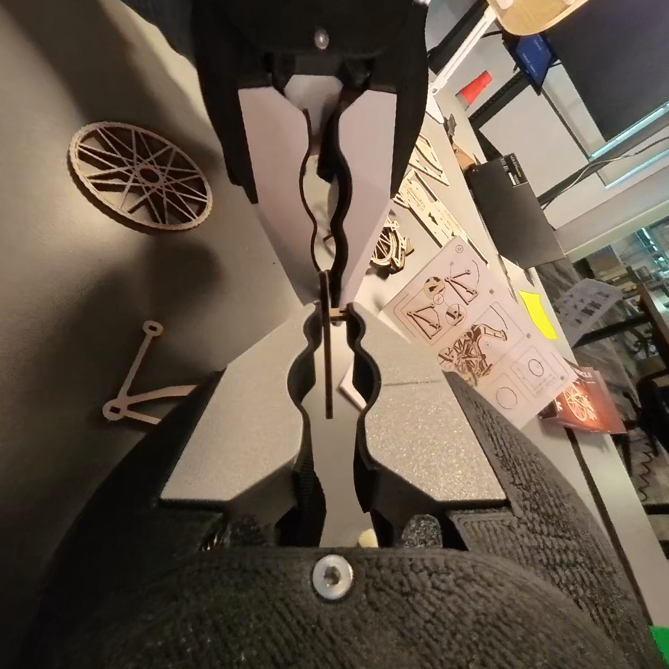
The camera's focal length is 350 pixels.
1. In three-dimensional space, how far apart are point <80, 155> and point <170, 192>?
1.6 inches.
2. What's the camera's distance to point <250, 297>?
7.7 inches.
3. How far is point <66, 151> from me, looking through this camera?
6.4 inches.
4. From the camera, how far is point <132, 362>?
5.6 inches.
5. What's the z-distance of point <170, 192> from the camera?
7.4 inches.
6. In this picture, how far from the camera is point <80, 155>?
6.5 inches.
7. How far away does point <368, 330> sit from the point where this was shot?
4.5 inches.
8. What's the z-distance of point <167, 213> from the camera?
7.2 inches.
